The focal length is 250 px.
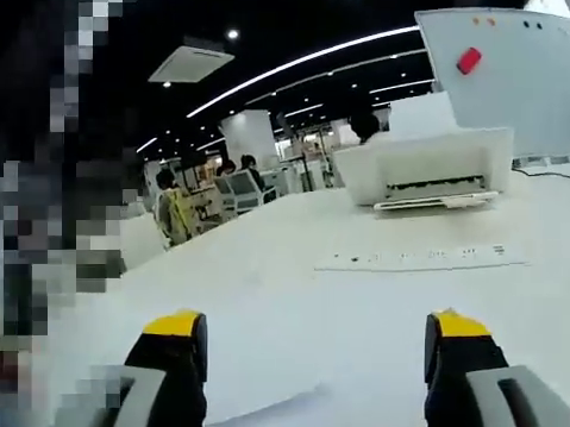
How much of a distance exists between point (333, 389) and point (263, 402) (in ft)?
0.199

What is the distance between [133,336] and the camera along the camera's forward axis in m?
0.200

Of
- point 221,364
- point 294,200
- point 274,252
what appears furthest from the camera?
point 294,200

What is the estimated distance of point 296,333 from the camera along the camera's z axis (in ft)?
0.794

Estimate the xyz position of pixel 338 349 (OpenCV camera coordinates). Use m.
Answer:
(0.050, 0.137, 0.221)

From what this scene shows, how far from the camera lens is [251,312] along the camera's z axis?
270mm

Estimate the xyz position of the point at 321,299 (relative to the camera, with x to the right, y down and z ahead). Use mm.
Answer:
(45, 109, 303)

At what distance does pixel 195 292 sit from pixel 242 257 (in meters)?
0.115

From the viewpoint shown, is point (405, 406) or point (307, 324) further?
point (307, 324)

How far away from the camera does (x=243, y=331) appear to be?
0.780 feet

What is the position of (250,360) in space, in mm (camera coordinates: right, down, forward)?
(-35, 135, 200)

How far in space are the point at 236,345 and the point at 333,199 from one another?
0.667 meters

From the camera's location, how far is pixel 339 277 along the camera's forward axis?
1.171 feet

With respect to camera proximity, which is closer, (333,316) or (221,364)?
(221,364)

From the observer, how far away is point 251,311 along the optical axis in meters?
0.271

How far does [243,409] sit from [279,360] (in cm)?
6.4

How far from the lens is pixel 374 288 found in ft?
1.082

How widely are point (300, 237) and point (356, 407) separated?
361 mm

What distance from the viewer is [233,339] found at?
0.225 m

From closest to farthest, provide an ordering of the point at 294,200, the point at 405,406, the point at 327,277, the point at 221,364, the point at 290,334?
1. the point at 405,406
2. the point at 221,364
3. the point at 290,334
4. the point at 327,277
5. the point at 294,200

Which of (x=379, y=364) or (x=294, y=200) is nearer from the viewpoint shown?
(x=379, y=364)

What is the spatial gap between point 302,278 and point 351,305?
83mm

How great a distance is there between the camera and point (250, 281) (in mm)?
332
